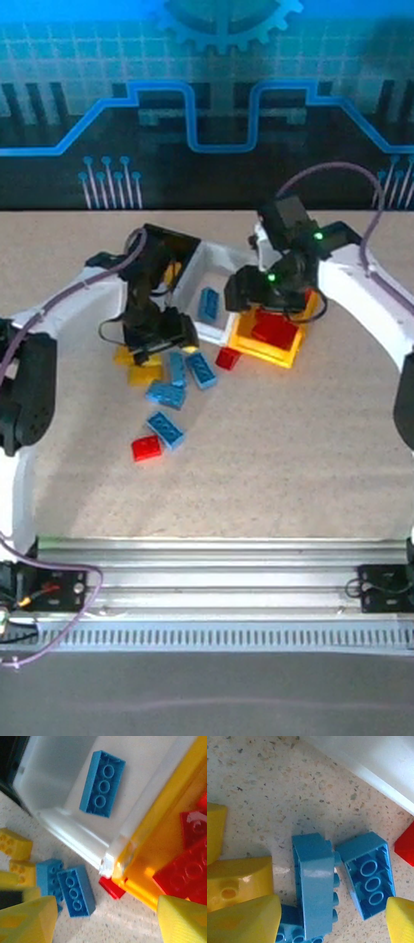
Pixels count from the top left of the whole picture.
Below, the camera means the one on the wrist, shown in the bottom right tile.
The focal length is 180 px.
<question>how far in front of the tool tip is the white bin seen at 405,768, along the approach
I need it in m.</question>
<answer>~0.019 m.</answer>
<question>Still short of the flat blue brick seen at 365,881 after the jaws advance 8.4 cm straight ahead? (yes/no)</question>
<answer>No.</answer>
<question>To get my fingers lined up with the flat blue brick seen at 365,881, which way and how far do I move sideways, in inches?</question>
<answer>Right by 0.9 in.</answer>
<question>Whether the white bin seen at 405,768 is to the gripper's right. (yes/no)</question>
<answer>Yes.</answer>
